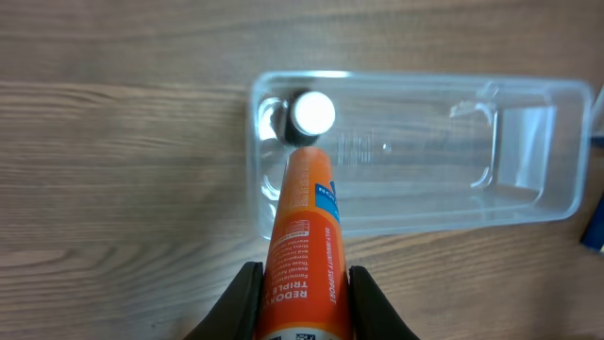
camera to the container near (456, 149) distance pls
Roughly 37.5 cm

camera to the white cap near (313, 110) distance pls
Roughly 21.8 cm

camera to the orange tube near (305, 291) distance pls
Roughly 7.8 cm

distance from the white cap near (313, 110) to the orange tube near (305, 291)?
Roughly 15.8 cm

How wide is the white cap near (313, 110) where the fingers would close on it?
Roughly 3.1 cm

